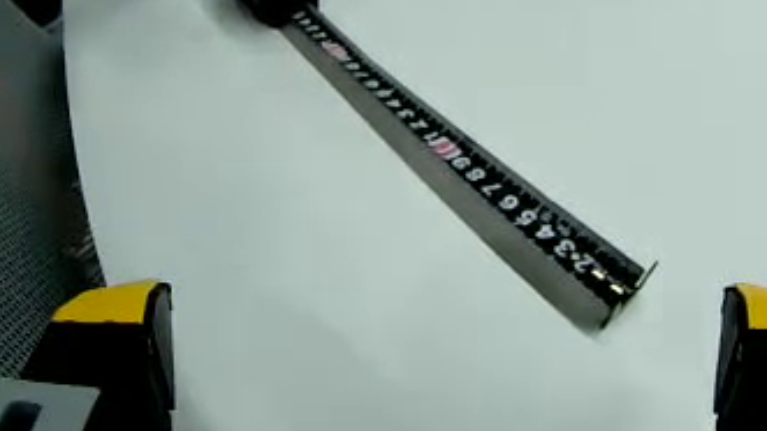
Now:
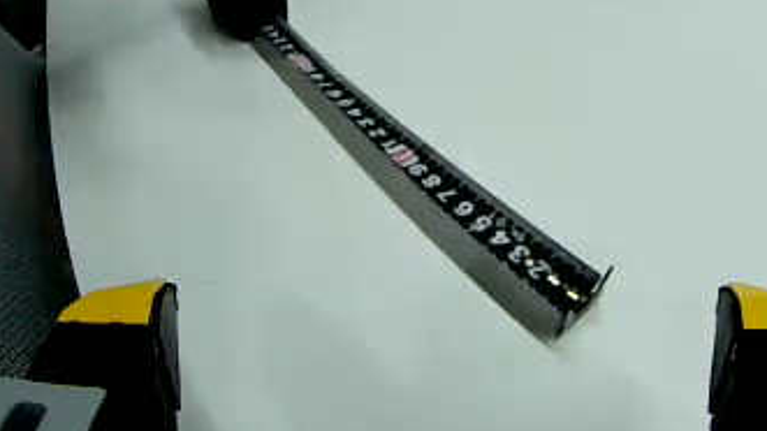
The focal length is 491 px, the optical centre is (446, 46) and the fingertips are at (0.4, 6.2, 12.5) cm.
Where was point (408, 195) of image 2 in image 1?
[451, 188]
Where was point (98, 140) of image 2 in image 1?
[120, 123]
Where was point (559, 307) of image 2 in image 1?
[606, 299]
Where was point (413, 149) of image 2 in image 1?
[456, 142]
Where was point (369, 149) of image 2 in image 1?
[410, 140]
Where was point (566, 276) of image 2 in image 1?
[611, 270]
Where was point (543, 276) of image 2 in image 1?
[588, 270]
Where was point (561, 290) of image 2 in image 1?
[606, 284]
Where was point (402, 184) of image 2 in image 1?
[444, 176]
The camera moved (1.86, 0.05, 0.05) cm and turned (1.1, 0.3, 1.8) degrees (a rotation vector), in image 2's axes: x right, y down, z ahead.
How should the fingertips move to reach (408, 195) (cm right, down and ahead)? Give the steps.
In image 1: (451, 188)
Lens distortion: small
Corrected for the turn = (451, 188) rotated by (-1.1, -0.3, -1.8) degrees = (453, 198)
Parallax in x = 453 − 408 = 45 px
Pixels from centre = 453 − 446 = 7 px
Depth = (focal length × move right − pixels from centre × move ahead) / parallax = (491 × 1.86 − 7 × 0.05) / 45 = (913.26 − 0.35) / 45 = 912.91 / 45 = 20.3 cm
Right of the camera ≈ -1.6 cm
Down from the camera ≈ 6.4 cm
From the fingertips = (right, down, depth) − fingertips = (-1.6, 6.4, 20.3) − (0.4, 6.2, 12.5) = (-2.0, 0.2, 7.8) cm
Is that point where the fingertips would close? no
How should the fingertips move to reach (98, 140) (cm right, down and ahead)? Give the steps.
In image 1: (120, 123)
Lens distortion: too large to triangulate
Depth ≈ 23.3 cm
Right of the camera ≈ -20.6 cm
Down from the camera ≈ 5.5 cm
From the fingertips = (right, down, depth) − fingertips = (-20.6, 5.5, 23.3) − (0.4, 6.2, 12.5) = (-21.0, -0.7, 10.8) cm
Is that point where the fingertips would close? no
